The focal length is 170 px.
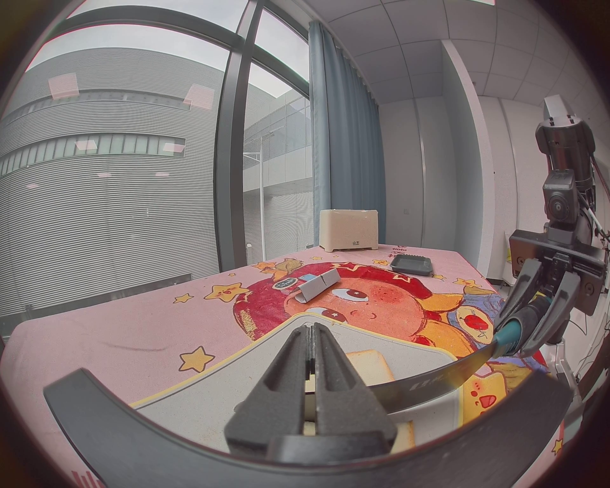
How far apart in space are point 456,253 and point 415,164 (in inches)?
96.68

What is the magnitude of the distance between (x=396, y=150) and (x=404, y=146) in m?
0.152

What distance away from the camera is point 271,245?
41.03 inches

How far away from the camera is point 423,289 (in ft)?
0.897

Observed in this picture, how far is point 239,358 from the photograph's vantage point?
13.7 cm

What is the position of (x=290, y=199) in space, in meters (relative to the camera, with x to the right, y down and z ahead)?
(-0.096, -0.300, 1.129)

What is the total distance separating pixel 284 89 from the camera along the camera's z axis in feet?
3.155

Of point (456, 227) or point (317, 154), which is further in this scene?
point (456, 227)

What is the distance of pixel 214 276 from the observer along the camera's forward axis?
361 millimetres

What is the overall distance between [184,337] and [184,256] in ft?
2.125

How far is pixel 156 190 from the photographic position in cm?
52.6

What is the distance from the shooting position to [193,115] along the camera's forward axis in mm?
574

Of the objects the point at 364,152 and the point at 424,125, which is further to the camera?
the point at 424,125

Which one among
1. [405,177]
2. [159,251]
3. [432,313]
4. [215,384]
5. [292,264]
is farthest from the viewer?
[405,177]

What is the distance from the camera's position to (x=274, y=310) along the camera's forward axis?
0.769 feet

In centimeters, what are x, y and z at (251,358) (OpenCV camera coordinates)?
(-5.2, 11.3, 13.9)

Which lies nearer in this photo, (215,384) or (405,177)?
(215,384)

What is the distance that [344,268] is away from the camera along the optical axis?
42.7cm

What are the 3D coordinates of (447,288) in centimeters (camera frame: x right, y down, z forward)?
(28.3, 9.0, 26.1)

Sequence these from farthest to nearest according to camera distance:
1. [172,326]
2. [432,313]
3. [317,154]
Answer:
[317,154] → [432,313] → [172,326]

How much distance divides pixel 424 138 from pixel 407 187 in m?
0.878

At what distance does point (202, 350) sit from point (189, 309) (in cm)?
10.2

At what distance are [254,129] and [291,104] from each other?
477 mm
